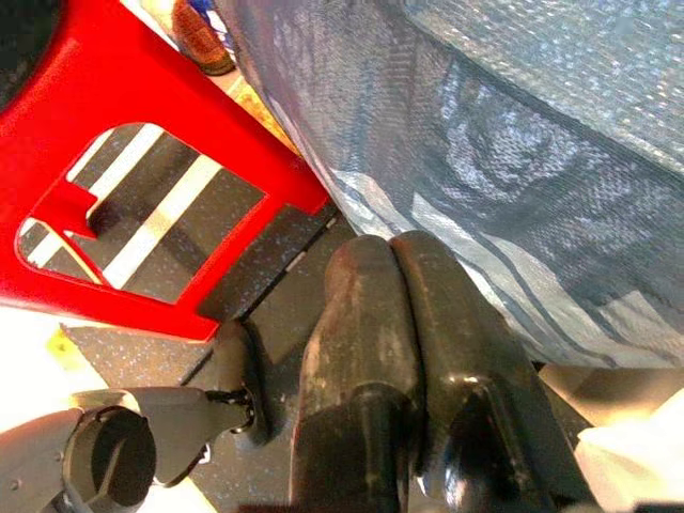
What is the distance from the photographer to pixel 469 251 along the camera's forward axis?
300 mm

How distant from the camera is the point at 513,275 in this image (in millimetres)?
281

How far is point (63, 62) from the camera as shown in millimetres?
306

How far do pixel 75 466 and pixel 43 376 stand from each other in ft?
2.349

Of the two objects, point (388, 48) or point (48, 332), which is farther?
point (48, 332)

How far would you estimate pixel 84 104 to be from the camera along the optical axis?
1.103 feet

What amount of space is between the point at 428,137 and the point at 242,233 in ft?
1.372

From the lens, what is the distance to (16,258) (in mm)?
378

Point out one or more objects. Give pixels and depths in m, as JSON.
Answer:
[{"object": "stool", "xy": [128, 139], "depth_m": 0.846}]

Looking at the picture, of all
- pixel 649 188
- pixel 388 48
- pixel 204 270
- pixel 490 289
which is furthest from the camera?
pixel 204 270

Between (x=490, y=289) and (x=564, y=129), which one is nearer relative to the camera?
(x=564, y=129)

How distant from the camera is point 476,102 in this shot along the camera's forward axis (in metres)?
0.182

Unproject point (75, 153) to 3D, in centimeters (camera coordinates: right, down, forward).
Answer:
(-22.3, -8.0, 35.7)

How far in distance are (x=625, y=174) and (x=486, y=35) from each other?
2.81 inches

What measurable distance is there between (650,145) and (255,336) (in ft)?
2.126

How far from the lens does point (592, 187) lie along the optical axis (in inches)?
6.84

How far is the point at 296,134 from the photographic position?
392 millimetres

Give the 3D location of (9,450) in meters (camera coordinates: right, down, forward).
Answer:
(-0.220, 0.133, 0.283)
